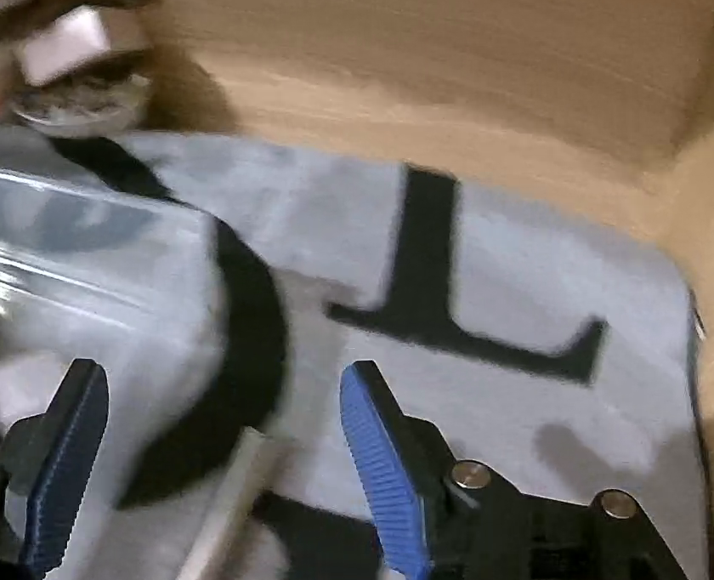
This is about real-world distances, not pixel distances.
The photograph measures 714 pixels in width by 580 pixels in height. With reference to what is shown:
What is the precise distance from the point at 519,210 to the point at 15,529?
355 mm

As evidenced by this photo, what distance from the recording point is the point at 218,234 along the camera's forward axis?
31.1cm

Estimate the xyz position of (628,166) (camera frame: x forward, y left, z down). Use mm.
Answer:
(388, -232, -93)

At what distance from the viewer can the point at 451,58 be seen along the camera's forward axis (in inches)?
13.93

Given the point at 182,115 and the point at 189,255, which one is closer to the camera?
the point at 189,255

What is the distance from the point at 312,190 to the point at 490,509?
29.6 centimetres

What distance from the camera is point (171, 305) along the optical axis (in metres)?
0.251

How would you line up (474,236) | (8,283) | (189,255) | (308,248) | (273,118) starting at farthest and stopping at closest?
1. (273,118)
2. (474,236)
3. (308,248)
4. (8,283)
5. (189,255)

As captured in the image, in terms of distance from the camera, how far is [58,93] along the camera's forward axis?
1.019 feet

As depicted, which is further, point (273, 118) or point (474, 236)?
point (273, 118)

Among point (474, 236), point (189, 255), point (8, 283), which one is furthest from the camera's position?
point (474, 236)

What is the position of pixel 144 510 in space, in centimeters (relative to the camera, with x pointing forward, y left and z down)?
(19.7, 8.5, 9.7)

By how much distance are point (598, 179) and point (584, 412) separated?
0.706 ft

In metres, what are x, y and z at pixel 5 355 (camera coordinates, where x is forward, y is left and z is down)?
(0.225, 0.177, 0.038)

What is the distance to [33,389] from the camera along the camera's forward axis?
0.180 m

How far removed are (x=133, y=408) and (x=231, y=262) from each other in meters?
0.108

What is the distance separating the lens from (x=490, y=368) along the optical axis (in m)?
0.283

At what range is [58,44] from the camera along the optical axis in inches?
11.58

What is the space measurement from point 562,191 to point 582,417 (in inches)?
8.38

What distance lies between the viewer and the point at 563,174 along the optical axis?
40.5 cm

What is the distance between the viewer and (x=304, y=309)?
28.7cm

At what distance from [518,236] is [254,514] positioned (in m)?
0.242

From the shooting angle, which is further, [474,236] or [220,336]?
[474,236]
